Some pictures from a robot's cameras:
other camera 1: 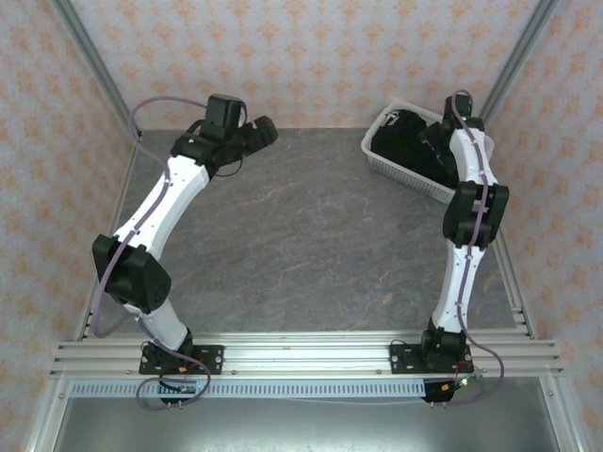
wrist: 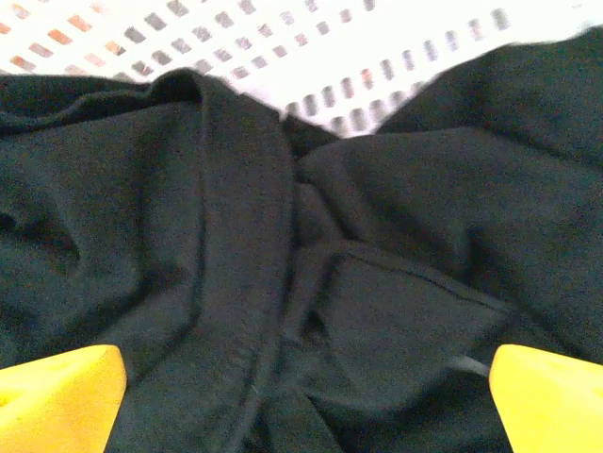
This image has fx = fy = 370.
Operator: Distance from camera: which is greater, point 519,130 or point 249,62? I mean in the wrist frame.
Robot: point 249,62
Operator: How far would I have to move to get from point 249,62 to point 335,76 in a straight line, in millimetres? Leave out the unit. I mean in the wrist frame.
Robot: 39
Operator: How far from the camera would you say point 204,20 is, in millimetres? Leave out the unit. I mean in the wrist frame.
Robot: 145
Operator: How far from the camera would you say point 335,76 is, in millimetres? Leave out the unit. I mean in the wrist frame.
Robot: 168
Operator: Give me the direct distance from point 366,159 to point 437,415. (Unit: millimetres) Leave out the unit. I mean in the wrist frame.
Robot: 101
